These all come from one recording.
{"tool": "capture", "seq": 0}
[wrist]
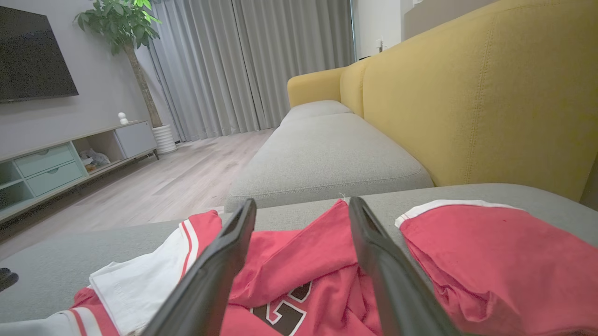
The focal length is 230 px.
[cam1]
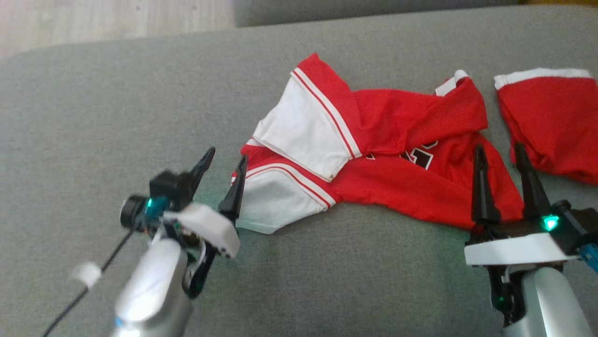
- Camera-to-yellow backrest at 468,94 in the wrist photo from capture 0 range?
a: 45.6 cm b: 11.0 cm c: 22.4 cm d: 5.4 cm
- a: 45.6 cm
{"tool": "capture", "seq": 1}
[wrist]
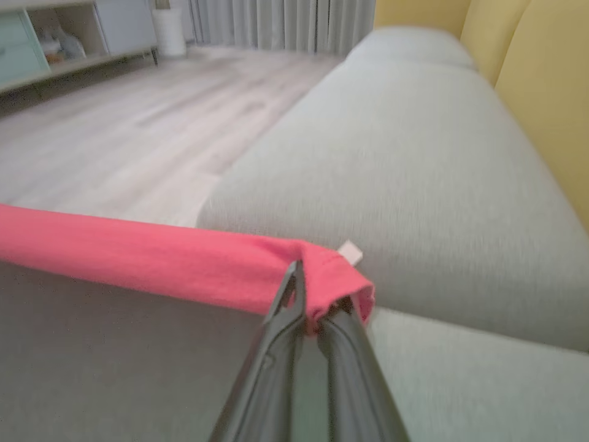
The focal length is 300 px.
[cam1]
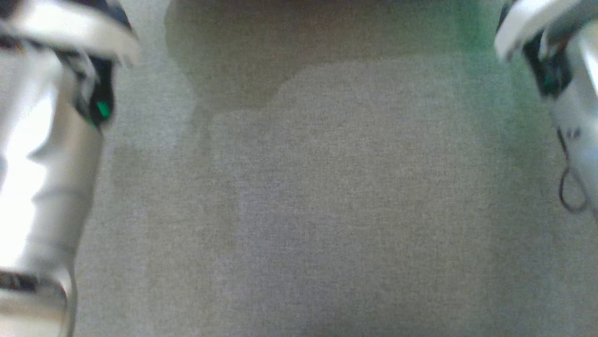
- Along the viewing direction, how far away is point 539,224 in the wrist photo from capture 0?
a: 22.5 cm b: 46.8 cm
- a: 22.5 cm
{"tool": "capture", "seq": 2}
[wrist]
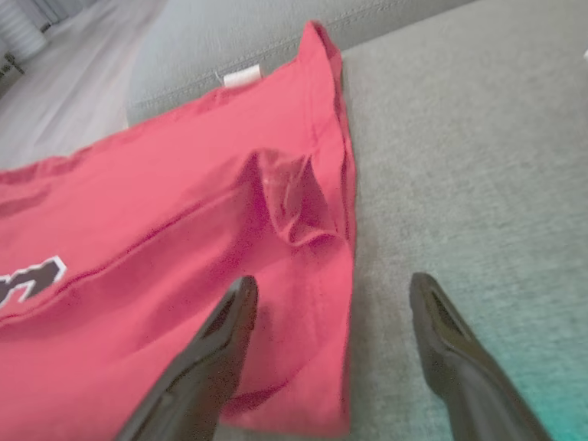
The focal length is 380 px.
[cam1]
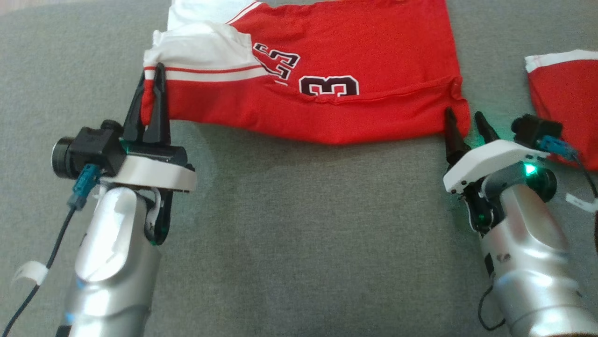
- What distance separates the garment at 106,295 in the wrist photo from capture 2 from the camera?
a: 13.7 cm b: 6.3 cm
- a: 13.7 cm
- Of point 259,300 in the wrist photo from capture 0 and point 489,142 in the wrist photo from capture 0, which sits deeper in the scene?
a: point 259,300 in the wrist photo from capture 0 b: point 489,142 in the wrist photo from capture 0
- b: point 489,142 in the wrist photo from capture 0
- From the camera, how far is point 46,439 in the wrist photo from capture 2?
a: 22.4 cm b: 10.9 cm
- b: 10.9 cm
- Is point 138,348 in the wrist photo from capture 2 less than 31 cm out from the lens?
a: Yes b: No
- a: Yes
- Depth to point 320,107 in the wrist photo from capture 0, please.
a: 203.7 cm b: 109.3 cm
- a: 203.7 cm
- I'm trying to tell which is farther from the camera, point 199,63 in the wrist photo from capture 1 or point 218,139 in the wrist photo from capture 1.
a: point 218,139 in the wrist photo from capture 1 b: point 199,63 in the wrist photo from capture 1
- b: point 199,63 in the wrist photo from capture 1
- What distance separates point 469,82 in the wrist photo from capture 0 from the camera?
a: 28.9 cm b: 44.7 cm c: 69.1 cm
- b: 44.7 cm
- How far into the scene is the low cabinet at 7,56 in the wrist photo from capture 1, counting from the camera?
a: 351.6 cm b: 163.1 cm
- b: 163.1 cm
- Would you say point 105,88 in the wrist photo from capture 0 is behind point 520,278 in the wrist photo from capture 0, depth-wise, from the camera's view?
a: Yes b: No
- a: Yes
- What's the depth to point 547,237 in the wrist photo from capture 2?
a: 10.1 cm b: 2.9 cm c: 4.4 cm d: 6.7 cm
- a: 10.1 cm
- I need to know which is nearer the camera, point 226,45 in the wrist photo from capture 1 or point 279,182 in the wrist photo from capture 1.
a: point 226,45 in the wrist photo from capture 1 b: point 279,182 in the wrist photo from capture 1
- b: point 279,182 in the wrist photo from capture 1
